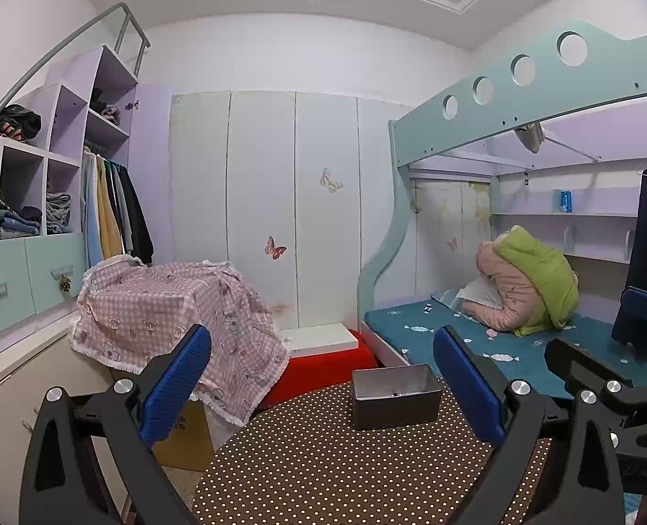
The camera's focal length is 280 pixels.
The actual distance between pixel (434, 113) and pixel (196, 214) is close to 1.39 m.
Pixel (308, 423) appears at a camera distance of 0.43 m.
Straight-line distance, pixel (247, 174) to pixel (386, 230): 0.91 m.
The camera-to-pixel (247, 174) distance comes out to 1.51 m.
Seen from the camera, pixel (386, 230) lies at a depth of 1.74 m.
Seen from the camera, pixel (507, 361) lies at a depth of 0.96 m.
